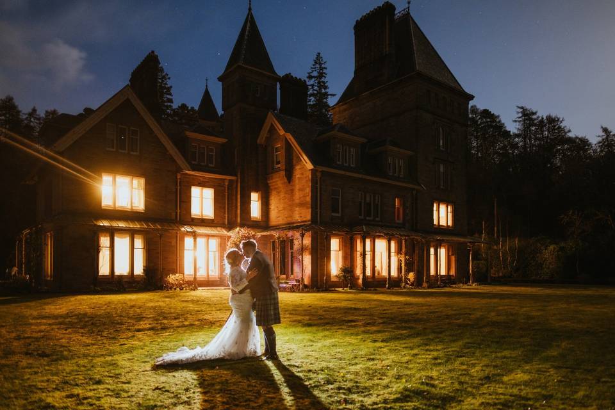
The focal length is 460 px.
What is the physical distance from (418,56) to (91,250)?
994 inches

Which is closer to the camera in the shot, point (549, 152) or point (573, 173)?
point (573, 173)

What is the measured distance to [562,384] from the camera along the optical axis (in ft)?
21.1

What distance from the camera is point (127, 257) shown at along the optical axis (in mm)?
23922

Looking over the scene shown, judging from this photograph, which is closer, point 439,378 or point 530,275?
point 439,378

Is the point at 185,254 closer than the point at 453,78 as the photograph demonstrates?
Yes

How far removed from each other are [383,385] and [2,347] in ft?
23.5

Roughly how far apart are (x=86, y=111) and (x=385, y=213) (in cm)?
1904

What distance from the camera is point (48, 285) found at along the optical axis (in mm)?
23391

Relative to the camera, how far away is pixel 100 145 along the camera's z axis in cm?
2355

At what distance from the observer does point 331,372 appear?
6867 millimetres

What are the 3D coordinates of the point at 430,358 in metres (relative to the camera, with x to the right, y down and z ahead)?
(2.07, 2.59, 7.80)

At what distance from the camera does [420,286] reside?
3091cm

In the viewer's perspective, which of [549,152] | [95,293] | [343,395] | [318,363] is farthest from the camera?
[549,152]

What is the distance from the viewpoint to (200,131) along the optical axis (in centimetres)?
2848

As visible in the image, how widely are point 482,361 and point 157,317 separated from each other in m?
8.78

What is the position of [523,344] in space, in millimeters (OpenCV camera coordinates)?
(4263, 2760, 9109)

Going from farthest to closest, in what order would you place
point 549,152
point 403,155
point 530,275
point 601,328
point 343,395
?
point 549,152 > point 530,275 > point 403,155 > point 601,328 > point 343,395

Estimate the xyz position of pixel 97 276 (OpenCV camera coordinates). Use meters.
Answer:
(-10.14, 3.44, 22.27)

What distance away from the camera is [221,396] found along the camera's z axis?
573cm

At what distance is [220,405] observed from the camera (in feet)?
17.8

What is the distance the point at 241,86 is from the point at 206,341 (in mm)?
22675

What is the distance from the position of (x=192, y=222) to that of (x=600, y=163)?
41651mm
